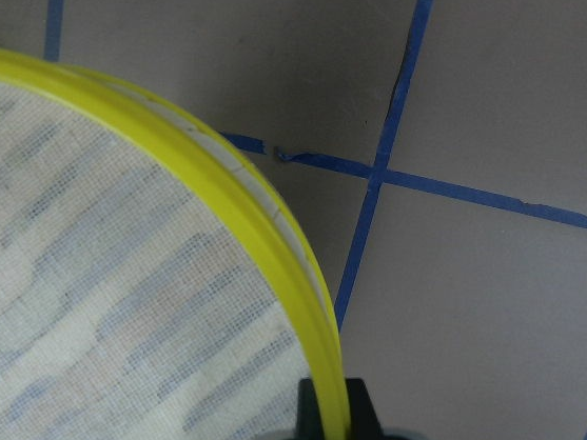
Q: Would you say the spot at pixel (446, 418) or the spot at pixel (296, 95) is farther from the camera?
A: The spot at pixel (446, 418) sits farther back.
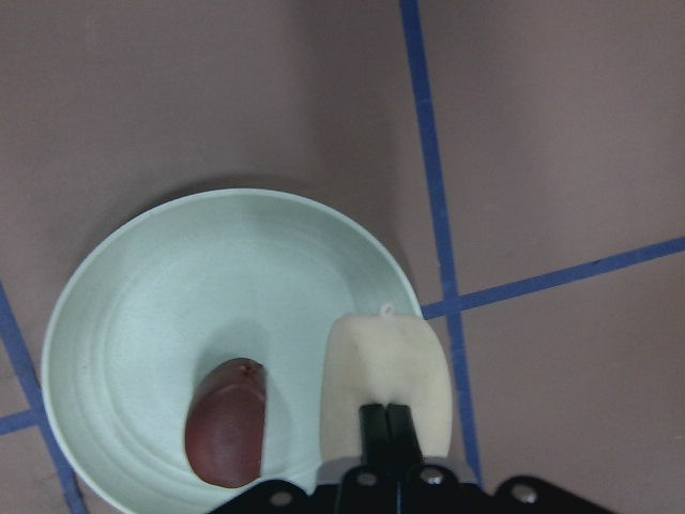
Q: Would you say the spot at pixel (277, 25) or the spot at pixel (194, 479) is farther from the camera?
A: The spot at pixel (194, 479) sits farther back.
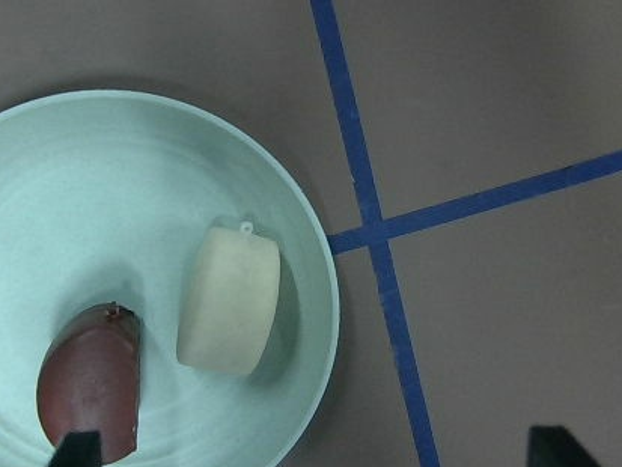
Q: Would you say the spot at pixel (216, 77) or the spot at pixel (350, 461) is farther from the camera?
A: The spot at pixel (350, 461) sits farther back.
